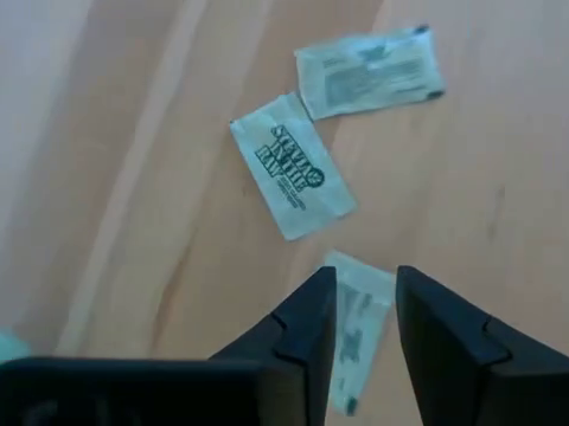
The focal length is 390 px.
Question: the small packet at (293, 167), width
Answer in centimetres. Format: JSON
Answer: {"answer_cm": 3.3}

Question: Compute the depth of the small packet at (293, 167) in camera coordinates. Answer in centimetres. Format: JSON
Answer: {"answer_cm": 16.8}

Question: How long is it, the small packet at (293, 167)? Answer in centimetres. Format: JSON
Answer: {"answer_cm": 6.1}

